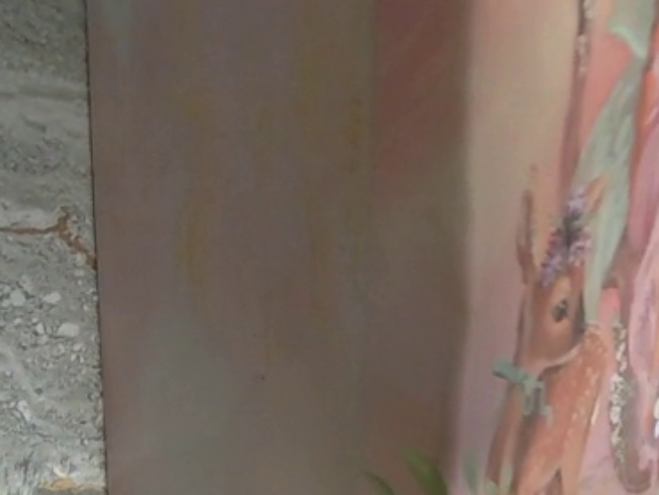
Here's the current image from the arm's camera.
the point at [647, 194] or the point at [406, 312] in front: point at [406, 312]
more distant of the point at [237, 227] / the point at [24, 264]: point at [24, 264]
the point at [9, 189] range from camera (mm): 128
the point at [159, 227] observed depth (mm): 125
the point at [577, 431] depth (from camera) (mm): 123
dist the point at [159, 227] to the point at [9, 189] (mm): 29
